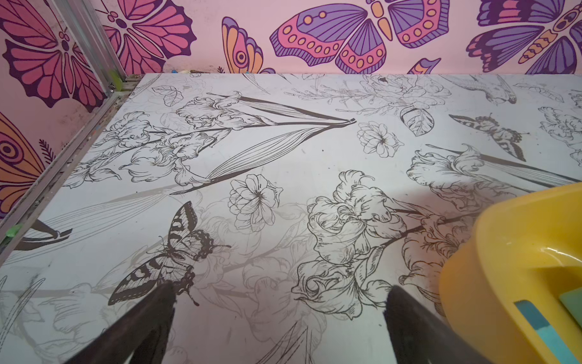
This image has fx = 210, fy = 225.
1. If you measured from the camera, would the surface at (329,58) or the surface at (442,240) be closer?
surface at (442,240)
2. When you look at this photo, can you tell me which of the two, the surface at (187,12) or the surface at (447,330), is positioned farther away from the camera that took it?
surface at (187,12)
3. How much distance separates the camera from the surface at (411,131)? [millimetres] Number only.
290
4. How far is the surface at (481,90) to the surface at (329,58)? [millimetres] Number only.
256
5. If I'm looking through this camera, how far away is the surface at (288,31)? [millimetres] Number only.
361
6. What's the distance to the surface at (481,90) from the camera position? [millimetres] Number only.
358
